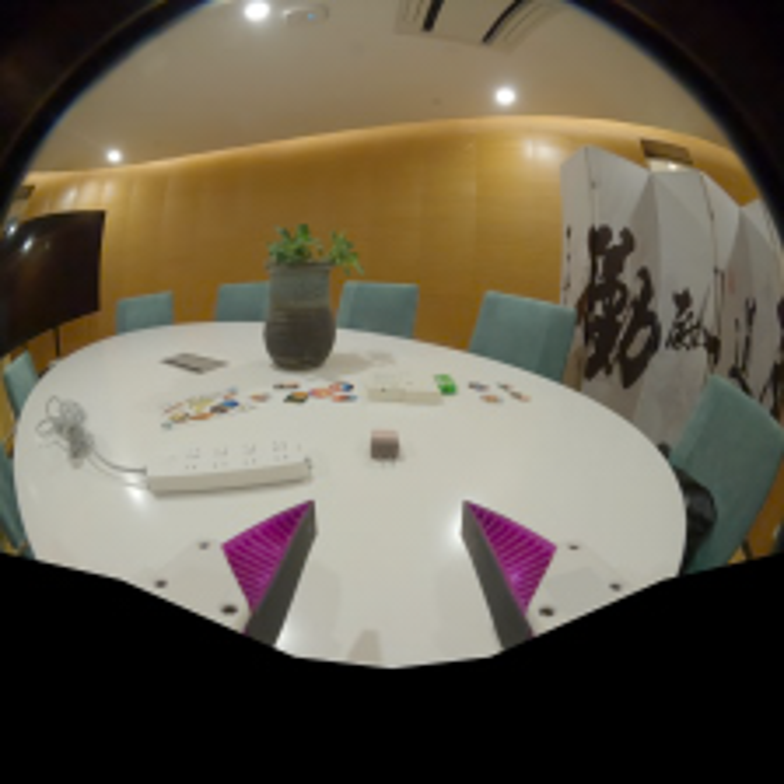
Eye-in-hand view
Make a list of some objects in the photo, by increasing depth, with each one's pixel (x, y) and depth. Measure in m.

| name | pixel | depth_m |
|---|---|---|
| white power strip | [218, 467] | 0.324 |
| white power strip | [404, 386] | 0.638 |
| green plant | [295, 246] | 0.650 |
| green object | [446, 383] | 0.689 |
| dark gray vase | [299, 334] | 0.725 |
| gray flat card | [190, 362] | 0.808 |
| teal chair | [533, 334] | 1.220 |
| teal chair | [390, 309] | 1.631 |
| teal chair | [236, 302] | 1.739 |

